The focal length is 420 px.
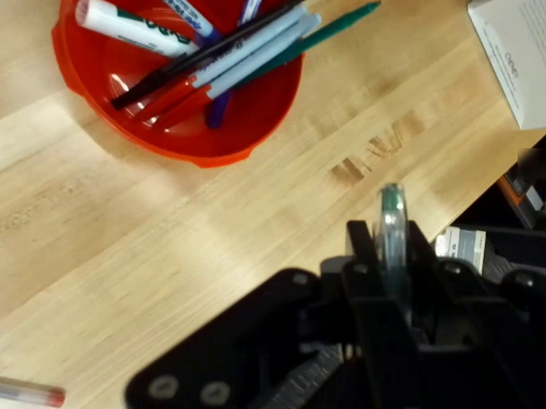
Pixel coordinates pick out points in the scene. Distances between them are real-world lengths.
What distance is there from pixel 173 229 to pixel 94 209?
2.21 inches

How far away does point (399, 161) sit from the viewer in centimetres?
40.8

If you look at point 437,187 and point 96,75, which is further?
point 437,187

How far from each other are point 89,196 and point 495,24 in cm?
42.3

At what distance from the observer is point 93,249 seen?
308 millimetres

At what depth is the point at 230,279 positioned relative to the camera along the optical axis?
0.345 meters

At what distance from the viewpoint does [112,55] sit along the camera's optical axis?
0.306 metres

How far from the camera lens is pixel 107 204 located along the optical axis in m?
0.310

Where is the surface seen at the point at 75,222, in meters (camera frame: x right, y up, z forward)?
(-0.136, -0.012, 0.303)

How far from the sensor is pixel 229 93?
0.316 metres

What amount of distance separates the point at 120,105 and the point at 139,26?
0.062m

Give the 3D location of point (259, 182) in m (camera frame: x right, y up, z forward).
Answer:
(-0.011, 0.019, 0.353)

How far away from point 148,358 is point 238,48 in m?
0.234

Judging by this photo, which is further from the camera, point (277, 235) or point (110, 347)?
point (277, 235)

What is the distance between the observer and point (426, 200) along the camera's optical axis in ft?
1.385

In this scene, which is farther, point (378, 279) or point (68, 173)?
point (68, 173)

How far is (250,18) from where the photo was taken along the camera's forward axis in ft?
0.920

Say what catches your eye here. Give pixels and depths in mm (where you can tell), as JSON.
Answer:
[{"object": "bowl", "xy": [195, 153], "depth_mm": 262}, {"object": "slim clear-and-green marker", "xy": [394, 218]}]
